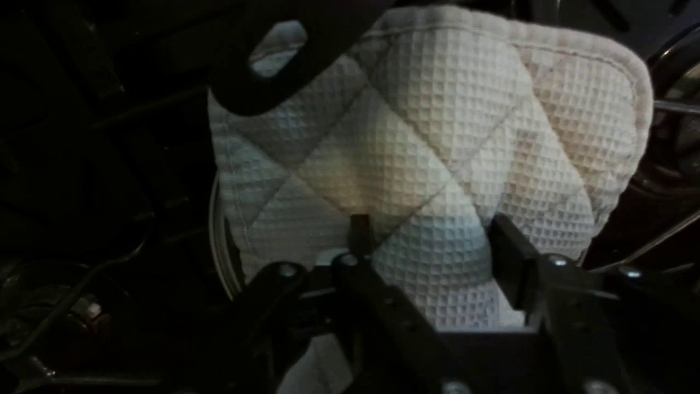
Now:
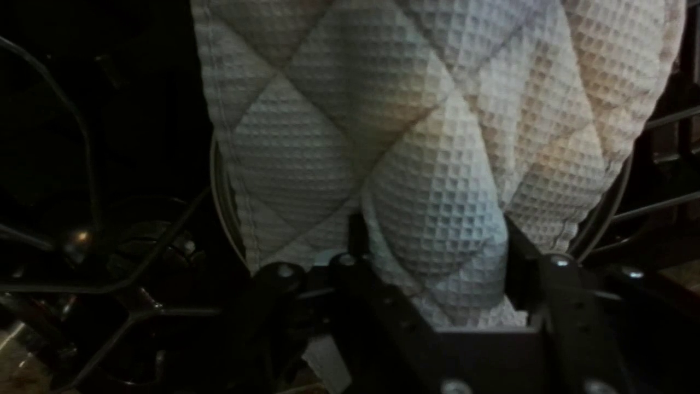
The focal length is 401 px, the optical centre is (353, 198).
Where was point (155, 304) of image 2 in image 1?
[47, 372]
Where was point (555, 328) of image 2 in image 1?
on the gripper
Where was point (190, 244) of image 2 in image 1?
[95, 307]
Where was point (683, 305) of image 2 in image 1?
on the gripper
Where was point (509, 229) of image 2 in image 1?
moved
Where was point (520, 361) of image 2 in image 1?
on the gripper
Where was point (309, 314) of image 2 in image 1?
on the gripper
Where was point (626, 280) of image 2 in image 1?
on the gripper
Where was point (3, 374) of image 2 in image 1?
out of view
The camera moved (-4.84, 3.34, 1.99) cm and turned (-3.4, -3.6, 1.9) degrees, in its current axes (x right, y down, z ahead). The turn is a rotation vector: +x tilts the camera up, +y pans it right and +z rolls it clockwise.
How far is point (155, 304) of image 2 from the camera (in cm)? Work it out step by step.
In image 1: (47, 372)
Lens distortion: small
Without the rotation = (47, 372) rotated by (3.4, 3.6, -1.9) degrees = (97, 347)
Parallax in x = 97 - 155 = -58 px
Pixels from centre = 97 - 353 = -256 px
Depth = (focal length * move right - pixels from centre * move ahead) / parallax = (401 * (-4.84) - (-256) * 1.99) / (-58) = (-1940.84 - (-509.44)) / (-58) = -1431.4 / (-58) = 24.7 cm
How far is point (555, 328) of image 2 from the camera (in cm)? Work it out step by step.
In image 1: it moves with the camera, so can't triangulate
Depth by eye ≈ 8.8 cm
